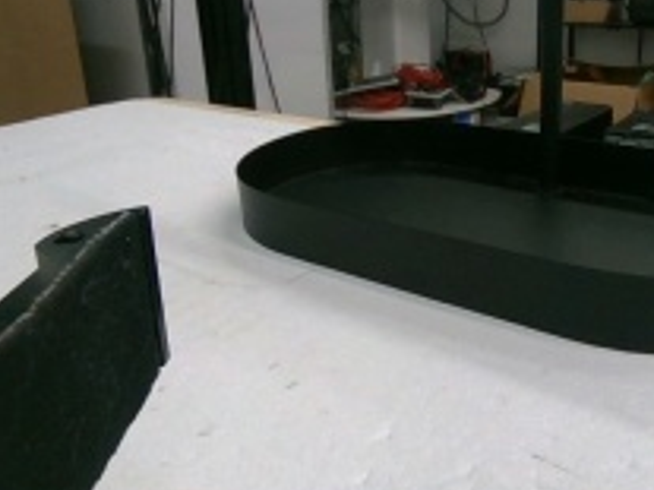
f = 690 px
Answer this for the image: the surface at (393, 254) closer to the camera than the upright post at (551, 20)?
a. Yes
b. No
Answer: a.
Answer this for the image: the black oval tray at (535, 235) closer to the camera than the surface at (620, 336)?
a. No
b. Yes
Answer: a.
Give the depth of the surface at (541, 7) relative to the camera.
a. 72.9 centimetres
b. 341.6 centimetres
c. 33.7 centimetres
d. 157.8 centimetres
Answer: c.
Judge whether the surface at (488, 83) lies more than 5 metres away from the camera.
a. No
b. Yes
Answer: a.
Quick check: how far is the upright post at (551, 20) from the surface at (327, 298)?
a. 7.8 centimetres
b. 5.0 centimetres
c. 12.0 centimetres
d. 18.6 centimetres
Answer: d.
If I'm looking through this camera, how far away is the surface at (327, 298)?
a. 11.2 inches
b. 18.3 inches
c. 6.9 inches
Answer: a.
